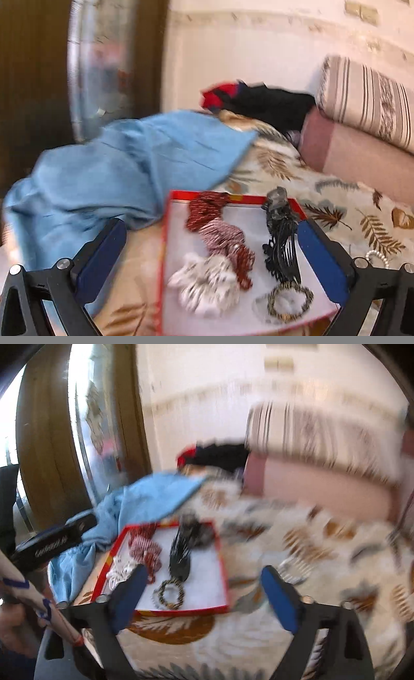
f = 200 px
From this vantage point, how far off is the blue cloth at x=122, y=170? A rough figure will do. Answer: 369 mm
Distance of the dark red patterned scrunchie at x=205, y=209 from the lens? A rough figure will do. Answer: 334 mm
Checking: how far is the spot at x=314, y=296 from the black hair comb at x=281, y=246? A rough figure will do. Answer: 101 mm
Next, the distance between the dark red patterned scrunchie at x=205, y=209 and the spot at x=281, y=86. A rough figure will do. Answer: 791 mm
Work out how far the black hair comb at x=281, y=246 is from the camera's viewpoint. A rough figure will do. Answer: 277 mm
